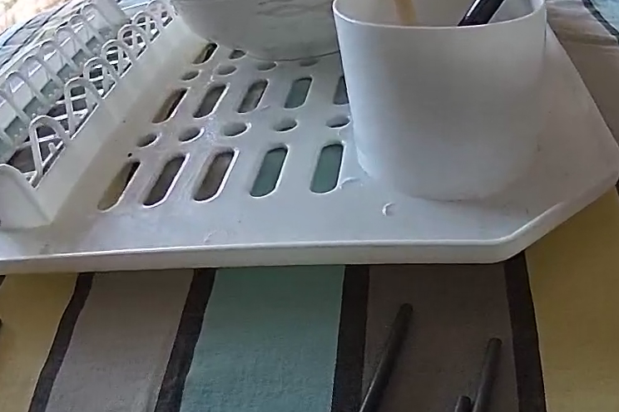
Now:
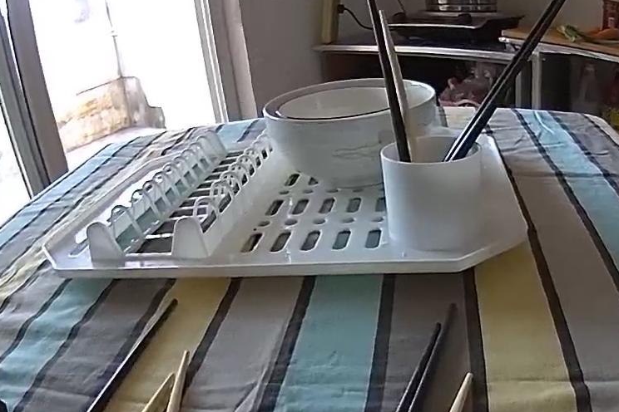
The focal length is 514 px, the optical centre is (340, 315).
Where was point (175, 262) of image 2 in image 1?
[5, 239]
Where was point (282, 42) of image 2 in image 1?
out of view
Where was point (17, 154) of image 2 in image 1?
out of view
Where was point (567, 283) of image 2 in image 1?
out of view
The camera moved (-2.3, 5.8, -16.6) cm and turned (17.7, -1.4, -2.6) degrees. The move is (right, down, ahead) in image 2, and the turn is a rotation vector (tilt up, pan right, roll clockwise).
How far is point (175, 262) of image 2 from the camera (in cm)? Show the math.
In image 1: (5, 239)
Lens distortion: too large to triangulate
Depth ≈ 36.4 cm
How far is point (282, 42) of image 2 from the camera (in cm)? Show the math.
In image 1: out of view, so can't triangulate
Depth ≈ 145.1 cm
